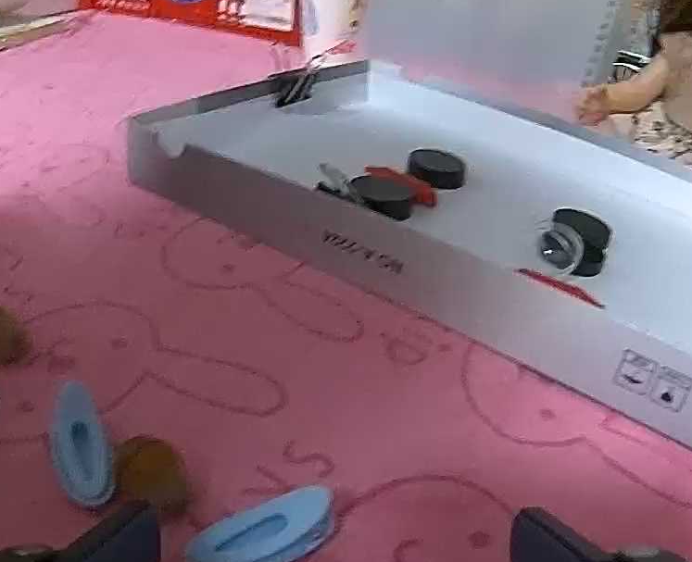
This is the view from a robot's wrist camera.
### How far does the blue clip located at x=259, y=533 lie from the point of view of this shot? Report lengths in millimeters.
160 millimeters, roughly.

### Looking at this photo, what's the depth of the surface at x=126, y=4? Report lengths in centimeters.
Close to 77.3 centimeters.

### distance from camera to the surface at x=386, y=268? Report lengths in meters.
Somewhere near 0.267 meters.

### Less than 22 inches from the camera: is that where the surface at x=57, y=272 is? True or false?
True.

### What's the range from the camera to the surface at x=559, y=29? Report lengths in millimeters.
Its depth is about 502 millimeters.

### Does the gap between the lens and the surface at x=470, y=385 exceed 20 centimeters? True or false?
True.

